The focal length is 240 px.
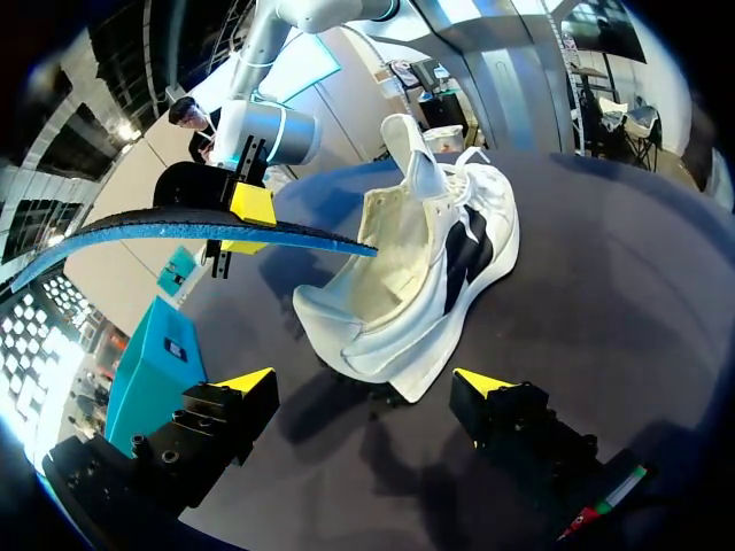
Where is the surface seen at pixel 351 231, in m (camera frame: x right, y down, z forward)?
(-0.022, -0.086, 0.410)

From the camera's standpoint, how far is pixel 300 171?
2.130 m

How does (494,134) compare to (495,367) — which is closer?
(495,367)

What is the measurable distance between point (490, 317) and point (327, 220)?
1.245 feet

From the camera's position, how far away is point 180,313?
0.526m

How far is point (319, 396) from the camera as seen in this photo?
0.761 ft

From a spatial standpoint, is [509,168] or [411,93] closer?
[509,168]

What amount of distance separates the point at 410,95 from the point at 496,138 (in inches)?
93.30

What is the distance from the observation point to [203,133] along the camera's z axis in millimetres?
1219

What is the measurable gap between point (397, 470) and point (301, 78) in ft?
6.891

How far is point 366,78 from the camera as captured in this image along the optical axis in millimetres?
2116

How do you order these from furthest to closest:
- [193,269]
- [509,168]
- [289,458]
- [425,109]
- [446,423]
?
[425,109] > [193,269] > [509,168] > [289,458] > [446,423]

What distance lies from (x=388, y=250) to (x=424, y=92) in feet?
9.055

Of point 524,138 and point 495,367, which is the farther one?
point 524,138

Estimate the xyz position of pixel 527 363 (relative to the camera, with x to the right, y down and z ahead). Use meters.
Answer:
(0.130, 0.065, 0.154)

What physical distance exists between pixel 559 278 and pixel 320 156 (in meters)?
2.464

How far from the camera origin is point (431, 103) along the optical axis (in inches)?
76.09

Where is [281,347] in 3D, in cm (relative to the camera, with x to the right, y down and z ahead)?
(-11.3, 9.0, 31.0)

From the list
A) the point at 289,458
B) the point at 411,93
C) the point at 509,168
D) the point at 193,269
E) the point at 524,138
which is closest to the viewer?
the point at 289,458

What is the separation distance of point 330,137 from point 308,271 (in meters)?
2.319

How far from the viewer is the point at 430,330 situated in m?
0.164

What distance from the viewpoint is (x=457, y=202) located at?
0.577ft

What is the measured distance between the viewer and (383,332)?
0.143 metres
